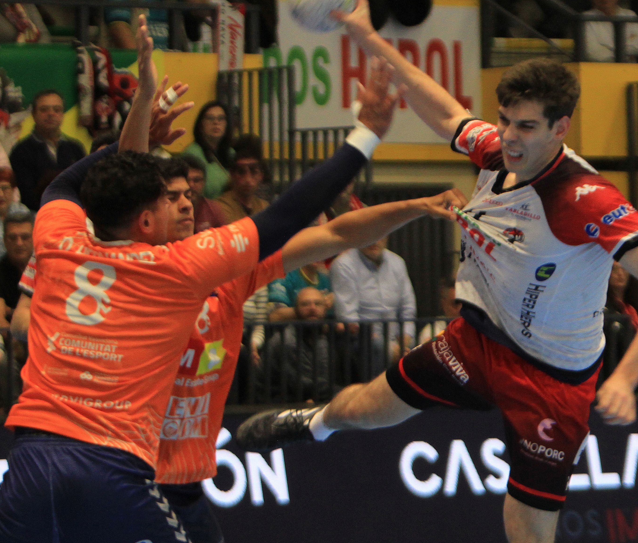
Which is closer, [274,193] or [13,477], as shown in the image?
[13,477]

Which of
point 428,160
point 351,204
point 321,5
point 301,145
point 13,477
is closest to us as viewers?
point 13,477

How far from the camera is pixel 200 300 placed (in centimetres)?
738

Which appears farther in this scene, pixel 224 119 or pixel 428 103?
pixel 224 119

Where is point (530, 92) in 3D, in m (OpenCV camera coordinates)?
(0.79, -0.67, 9.13)

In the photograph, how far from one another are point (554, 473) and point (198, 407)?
1.62 m

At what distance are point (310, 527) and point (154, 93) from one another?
18.9 ft

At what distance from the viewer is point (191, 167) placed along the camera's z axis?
608 inches

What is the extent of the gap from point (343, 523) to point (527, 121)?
18.6 feet

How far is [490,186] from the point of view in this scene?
32.4 feet

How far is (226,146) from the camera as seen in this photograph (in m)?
17.2

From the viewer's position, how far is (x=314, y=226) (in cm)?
926

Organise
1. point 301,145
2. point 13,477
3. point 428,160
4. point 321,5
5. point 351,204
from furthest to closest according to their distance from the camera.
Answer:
point 428,160 > point 301,145 > point 351,204 > point 321,5 > point 13,477

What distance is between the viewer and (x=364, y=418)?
10303 millimetres

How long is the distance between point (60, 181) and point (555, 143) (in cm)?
203

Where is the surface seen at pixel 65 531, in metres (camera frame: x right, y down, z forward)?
(-0.71, 0.72, 6.82)

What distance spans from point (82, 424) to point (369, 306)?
350 inches

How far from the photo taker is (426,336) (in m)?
15.5

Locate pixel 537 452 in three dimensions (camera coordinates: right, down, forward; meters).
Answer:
(0.86, 0.71, 9.56)

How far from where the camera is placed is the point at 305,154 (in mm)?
18267

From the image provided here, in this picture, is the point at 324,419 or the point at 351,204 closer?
the point at 324,419

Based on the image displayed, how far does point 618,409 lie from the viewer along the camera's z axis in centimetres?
813

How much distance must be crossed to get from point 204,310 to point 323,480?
5.76m
